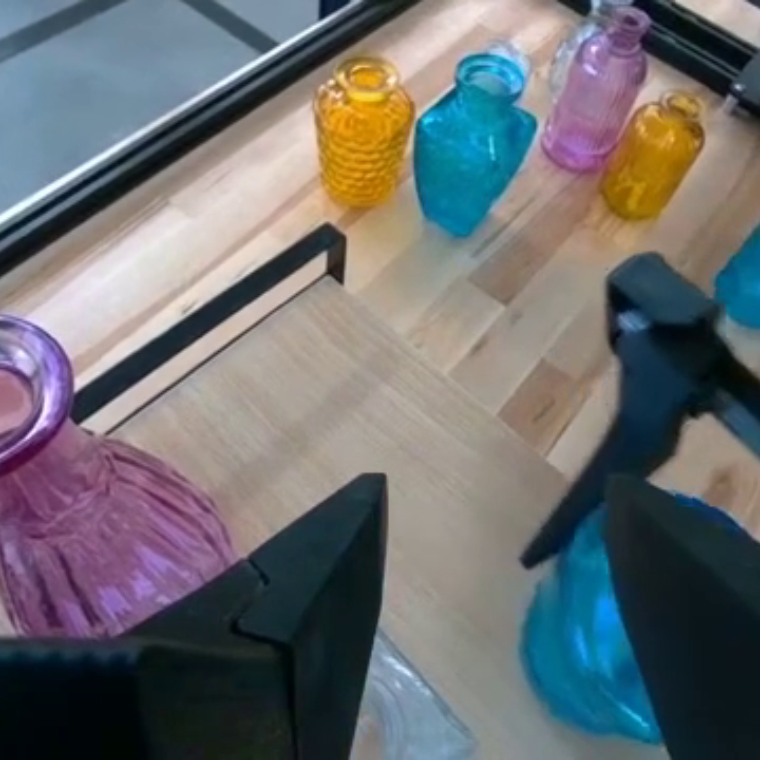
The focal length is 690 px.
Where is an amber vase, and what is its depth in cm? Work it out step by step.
Position in the image: (362, 106)
Edge pixels: (365, 58), (365, 205)
Span in the image = 205 - 58 = 147 px
True span ~ 10.4 cm
Distance from the camera = focal length * true span / span in the image = 690 * 10.4 / 147 = 48.8 cm
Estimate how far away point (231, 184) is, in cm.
52.6
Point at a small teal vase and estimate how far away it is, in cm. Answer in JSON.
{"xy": [473, 129], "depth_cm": 45.5}
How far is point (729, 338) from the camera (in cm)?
53.5
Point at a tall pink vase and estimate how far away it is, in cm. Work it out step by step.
Position in the image: (604, 77)
Edge pixels: (569, 74), (633, 103)
Span in the image = sqrt((633 - 569)**2 + (103 - 74)**2) = 70 px
True span ~ 5.6 cm
Distance from the camera = focal length * true span / span in the image = 690 * 5.6 / 70 = 55.2 cm
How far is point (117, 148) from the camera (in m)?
0.515
